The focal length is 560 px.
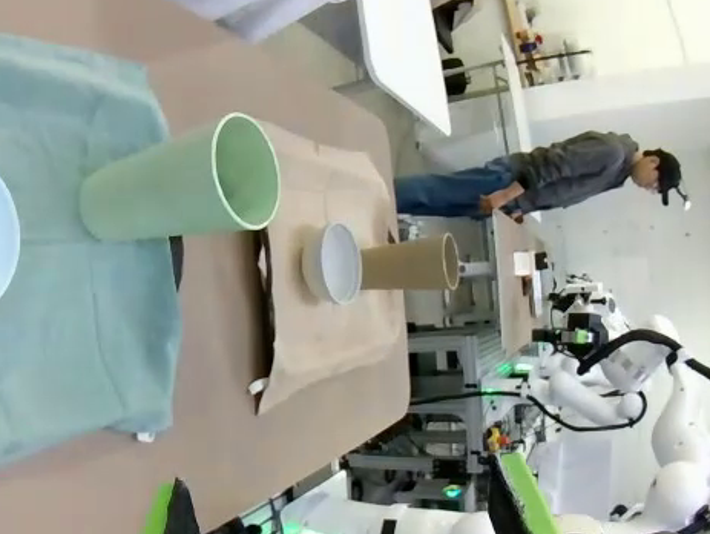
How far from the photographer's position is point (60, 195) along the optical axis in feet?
1.414

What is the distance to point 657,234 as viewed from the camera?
388.1 centimetres

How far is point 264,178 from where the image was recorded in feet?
1.474

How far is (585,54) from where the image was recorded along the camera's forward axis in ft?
12.129

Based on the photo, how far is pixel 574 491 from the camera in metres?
2.178

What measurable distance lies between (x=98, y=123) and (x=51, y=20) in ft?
0.396

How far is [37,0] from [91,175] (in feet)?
0.631

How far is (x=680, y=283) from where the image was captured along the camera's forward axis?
3.822 metres

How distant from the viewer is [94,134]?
47.9 cm

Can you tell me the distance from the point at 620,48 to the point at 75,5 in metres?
4.093

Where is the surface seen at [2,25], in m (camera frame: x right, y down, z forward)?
(-0.310, -0.222, 0.395)

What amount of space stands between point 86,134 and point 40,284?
150 mm

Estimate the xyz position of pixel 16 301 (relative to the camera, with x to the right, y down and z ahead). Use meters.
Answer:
(-0.274, 0.027, 0.393)

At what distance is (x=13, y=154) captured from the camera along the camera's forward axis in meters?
0.391

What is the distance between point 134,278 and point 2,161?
17.6 centimetres

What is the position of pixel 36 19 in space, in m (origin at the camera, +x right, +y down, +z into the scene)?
(-0.298, -0.241, 0.433)

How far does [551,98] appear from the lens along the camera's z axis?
376.3 cm

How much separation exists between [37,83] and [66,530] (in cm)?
41.3
